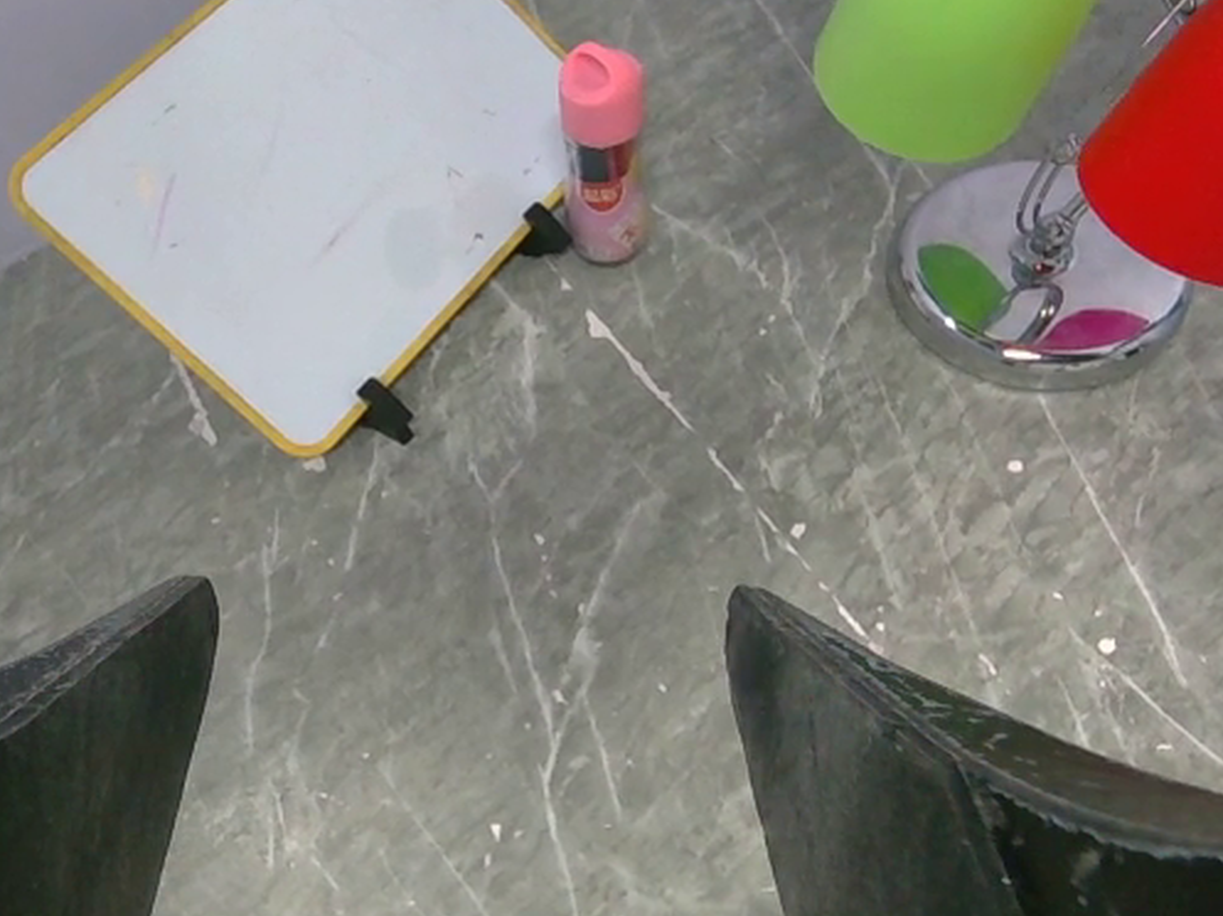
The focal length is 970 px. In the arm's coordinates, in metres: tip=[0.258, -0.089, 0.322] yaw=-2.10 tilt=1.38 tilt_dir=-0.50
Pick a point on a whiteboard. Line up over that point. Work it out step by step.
Whiteboard: at (296, 188)
Spot straight below the gripper: (598, 874)
Gap right in the picture ~ -0.141 m
Gap up in the picture ~ 0.339 m
Picture right, in the arm's axes = (cos(yaw), sin(yaw)) = (cos(-2.10), sin(-2.10)) = (-0.505, -0.863)
Picture up, in the arm's axes = (-sin(yaw), cos(yaw)) = (0.863, -0.505)
Move = gap right * picture right + gap up * picture up = -0.141 * (-0.505, -0.863) + 0.339 * (0.863, -0.505) = (0.364, -0.050) m
Target = tip + move = (0.258, -0.089) + (0.364, -0.050) = (0.622, -0.139) m
Length of the move = sqrt(0.364**2 + (-0.050)**2) = 0.367 m
Lined up before the move (within 0.02 m)? 0.367 >= 0.02, so no
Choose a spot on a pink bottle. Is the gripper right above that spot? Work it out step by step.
Pink bottle: at (604, 77)
Spot straight below the gripper: (598, 874)
Gap right in the picture ~ 0.029 m
Gap up in the picture ~ 0.340 m
Picture right, in the arm's axes = (cos(yaw), sin(yaw)) = (cos(-2.10), sin(-2.10)) = (-0.505, -0.863)
Picture up, in the arm's axes = (-sin(yaw), cos(yaw)) = (0.863, -0.505)
Move = gap right * picture right + gap up * picture up = 0.029 * (-0.505, -0.863) + 0.340 * (0.863, -0.505) = (0.279, -0.197) m
Target = tip + move = (0.258, -0.089) + (0.279, -0.197) = (0.537, -0.286) m
Length of the move = sqrt(0.279**2 + (-0.197)**2) = 0.342 m
Lined up (within 0.02 m)? 0.342 >= 0.02, so no
